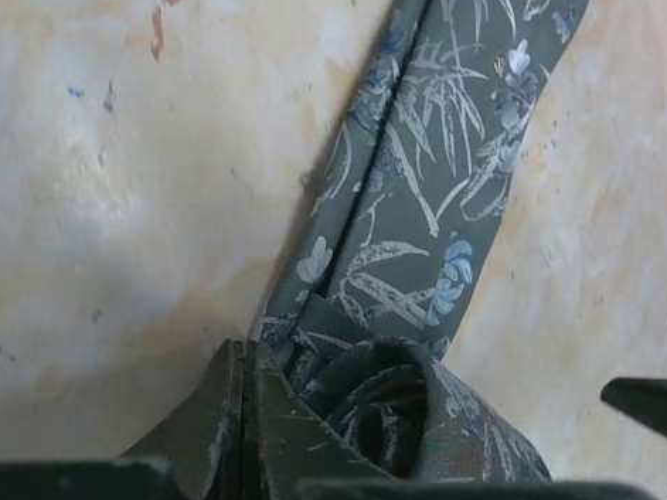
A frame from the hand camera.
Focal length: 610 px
- straight-line distance the surface at (155, 173) to the surface at (551, 77) (centimeters): 17
- distance camera to the surface at (289, 30) (centimeters): 16
- distance from the surface at (225, 224) to the surface at (562, 275) (centimeters): 16
- range the surface at (261, 111) to the surface at (98, 343) (centimeters): 7
- the surface at (155, 173) z-depth (centimeters): 14
